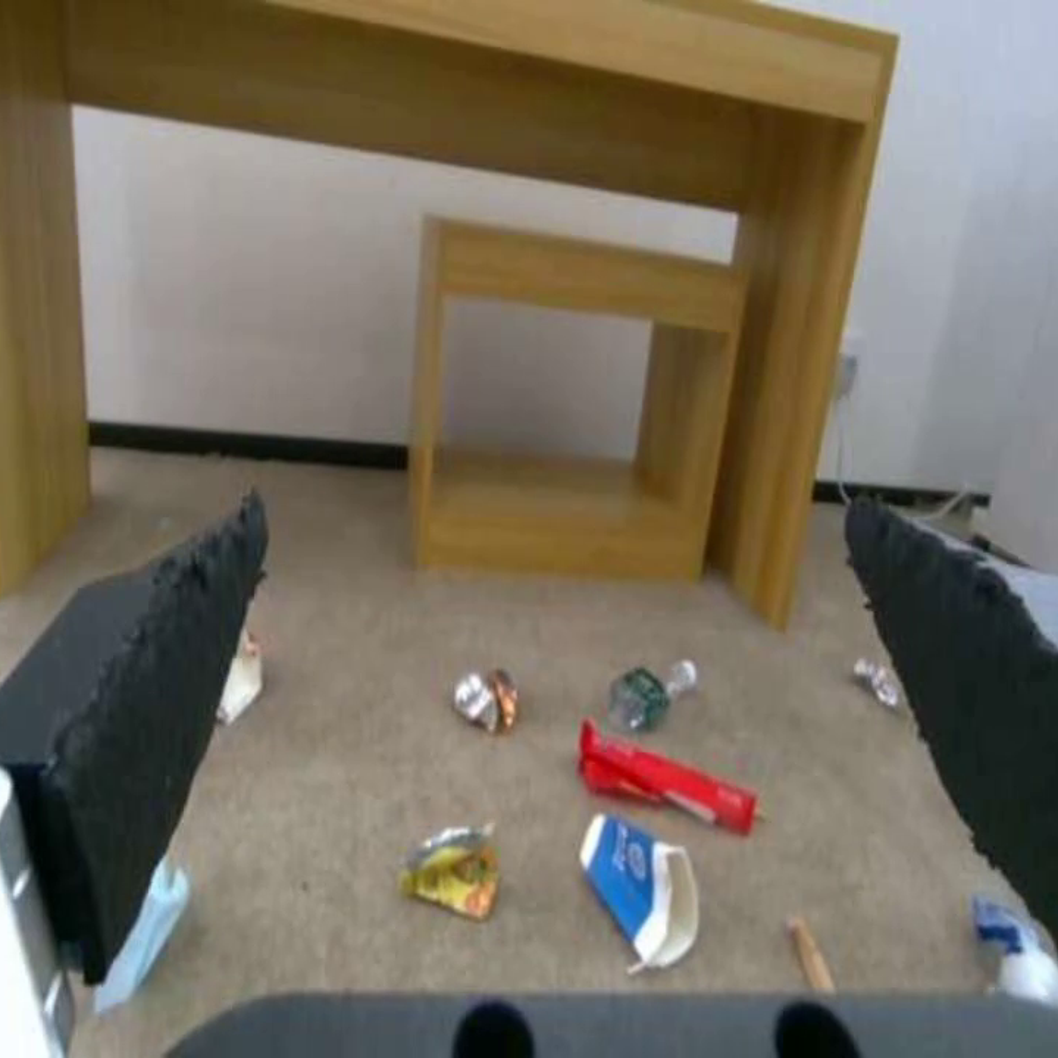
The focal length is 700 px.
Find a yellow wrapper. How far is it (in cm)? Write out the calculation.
Position in the image: (451, 870)
Opposite edges: (398, 877), (496, 872)
Size in the image = sqrt((496 - 398)^2 + (877 - 872)^2) = 98 px
True size ≈ 9.9 cm
Distance from the camera = focal length * true size / size in the image = 700 * 9.9 / 98 = 70.7 cm
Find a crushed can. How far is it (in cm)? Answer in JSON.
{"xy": [488, 698], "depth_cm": 93.8}
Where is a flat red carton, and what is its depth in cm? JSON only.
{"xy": [663, 778], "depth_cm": 85.0}
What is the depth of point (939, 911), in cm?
77.9
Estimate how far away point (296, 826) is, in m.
0.760
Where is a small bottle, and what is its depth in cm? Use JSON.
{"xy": [645, 694], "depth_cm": 97.8}
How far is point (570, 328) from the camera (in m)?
1.715
